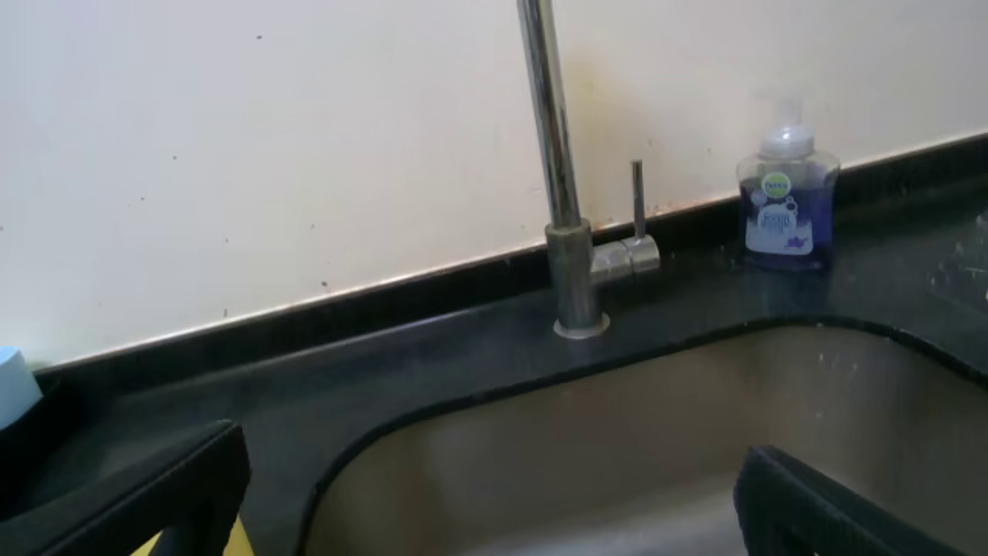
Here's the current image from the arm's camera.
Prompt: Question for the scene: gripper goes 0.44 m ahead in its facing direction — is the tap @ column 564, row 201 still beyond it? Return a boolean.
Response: false

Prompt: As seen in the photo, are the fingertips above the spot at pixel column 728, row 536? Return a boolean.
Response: True.

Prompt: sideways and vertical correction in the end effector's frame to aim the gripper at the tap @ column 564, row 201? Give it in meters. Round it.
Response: The gripper should go 0.05 m right and 0.06 m down.

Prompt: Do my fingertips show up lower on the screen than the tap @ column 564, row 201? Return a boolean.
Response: True.

